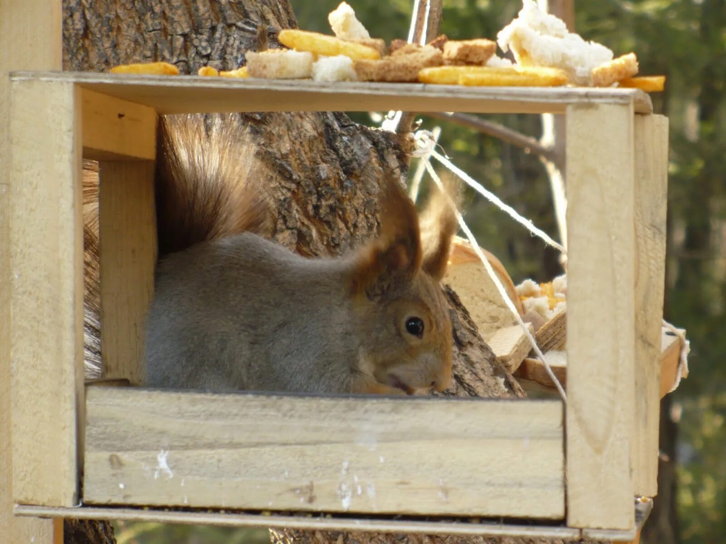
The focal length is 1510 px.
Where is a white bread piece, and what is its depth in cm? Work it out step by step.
Pixel: (279, 64)
Edges: (247, 64), (312, 65)
Apparent size = sqrt((312 - 247)**2 + (65 - 64)**2) = 65 px
Actual size ~ 3.0 cm
Distance from the camera = focal length * actual size / apparent size = 1510 * 3.0 / 65 = 69.7 cm
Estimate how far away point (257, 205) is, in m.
0.955
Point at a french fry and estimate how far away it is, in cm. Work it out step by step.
Pixel: (514, 78)
Edges: (459, 78), (566, 78)
Apparent size = 566 - 459 = 107 px
Actual size ~ 5.0 cm
Distance from the camera = focal length * actual size / apparent size = 1510 * 5.0 / 107 = 70.6 cm
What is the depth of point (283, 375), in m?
0.840
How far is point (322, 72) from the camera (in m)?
0.698
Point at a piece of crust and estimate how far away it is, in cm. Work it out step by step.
Pixel: (399, 66)
Edges: (356, 74), (443, 57)
Apparent size = sqrt((443 - 356)**2 + (74 - 57)**2) = 89 px
Actual size ~ 4.1 cm
Distance from the camera = focal length * actual size / apparent size = 1510 * 4.1 / 89 = 69.6 cm
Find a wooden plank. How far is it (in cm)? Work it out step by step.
Pixel: (336, 94)
Edges: (17, 77), (649, 103)
Apparent size = sqrt((649 - 17)**2 + (103 - 77)**2) = 633 px
Actual size ~ 30.0 cm
Distance from the camera = focal length * actual size / apparent size = 1510 * 30.0 / 633 = 71.6 cm
